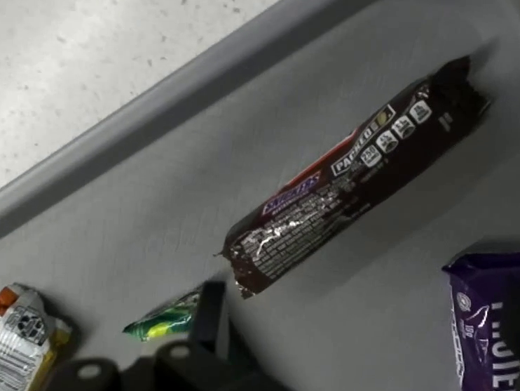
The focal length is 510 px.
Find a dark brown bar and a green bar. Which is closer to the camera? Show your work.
Dark brown bar: at (347, 177), depth ≈ 21.4 cm
Green bar: at (166, 318), depth ≈ 26.6 cm
Depths: 21.4 < 26.6
Closer to the camera: dark brown bar
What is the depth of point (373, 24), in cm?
21.9
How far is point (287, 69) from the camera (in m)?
0.230
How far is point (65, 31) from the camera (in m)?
0.234
